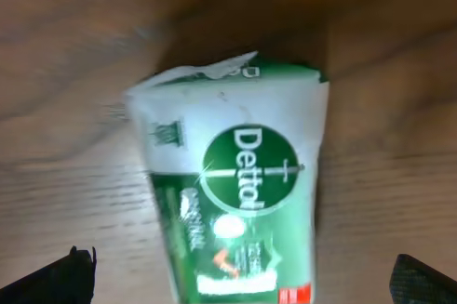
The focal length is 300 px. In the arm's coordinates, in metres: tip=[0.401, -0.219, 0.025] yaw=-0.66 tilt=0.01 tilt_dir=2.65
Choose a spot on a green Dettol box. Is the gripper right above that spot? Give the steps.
Green Dettol box: pixel (228, 115)
Where the gripper would land: (240, 262)
Gap right in the image ≈ -0.003 m
Gap up in the image ≈ 0.051 m
Image right, in the arm's axes = (cos(yaw), sin(yaw)) = (cos(-0.66), sin(-0.66)) = (0.790, -0.613)
Image up, in the arm's axes = (-sin(yaw), cos(yaw)) = (0.613, 0.790)
Move = gap right · image right + gap up · image up = -0.003 · (0.790, -0.613) + 0.051 · (0.613, 0.790) = (0.029, 0.042) m
New position = tip + move = (0.401, -0.219) + (0.029, 0.042) = (0.430, -0.177) m
Length of the move = √(0.029² + 0.042²) = 0.051 m
Lined up (within 0.02 m)? 0.051 ≥ 0.02, so no
